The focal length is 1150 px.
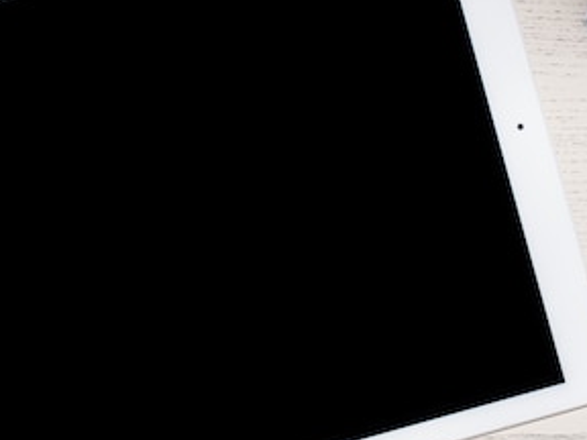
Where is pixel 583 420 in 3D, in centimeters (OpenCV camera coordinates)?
(15, 10, 61)

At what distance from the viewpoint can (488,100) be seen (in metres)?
0.60

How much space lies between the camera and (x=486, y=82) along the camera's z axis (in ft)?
1.96

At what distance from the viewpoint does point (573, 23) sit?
0.61 metres

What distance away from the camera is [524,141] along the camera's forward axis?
60cm

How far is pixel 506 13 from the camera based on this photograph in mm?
600

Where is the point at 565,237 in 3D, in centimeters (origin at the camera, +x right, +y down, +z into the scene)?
(14, 1, 60)

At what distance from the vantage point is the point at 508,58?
0.60 m

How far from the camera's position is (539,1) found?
2.00 feet

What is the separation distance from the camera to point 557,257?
60 cm

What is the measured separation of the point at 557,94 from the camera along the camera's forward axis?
613mm
